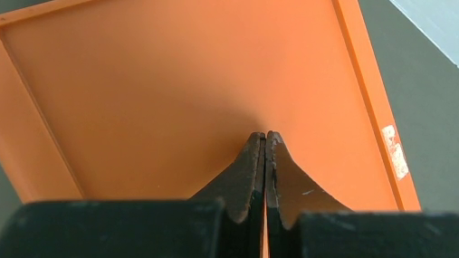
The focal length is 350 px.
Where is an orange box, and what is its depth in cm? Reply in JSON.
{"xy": [126, 90], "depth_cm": 13.1}
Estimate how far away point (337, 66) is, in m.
0.173
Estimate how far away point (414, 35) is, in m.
0.415
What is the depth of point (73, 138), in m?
0.127
